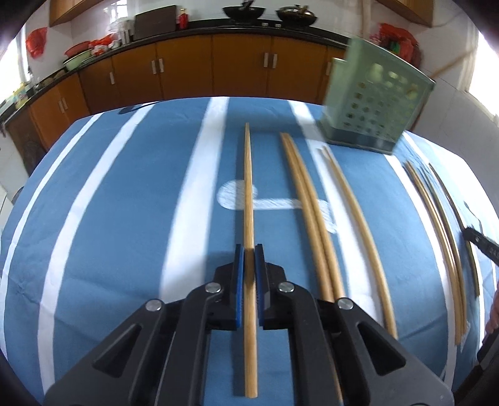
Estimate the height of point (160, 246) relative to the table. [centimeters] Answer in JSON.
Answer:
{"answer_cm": 0.0}
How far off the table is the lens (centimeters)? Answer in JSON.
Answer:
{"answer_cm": 12.6}
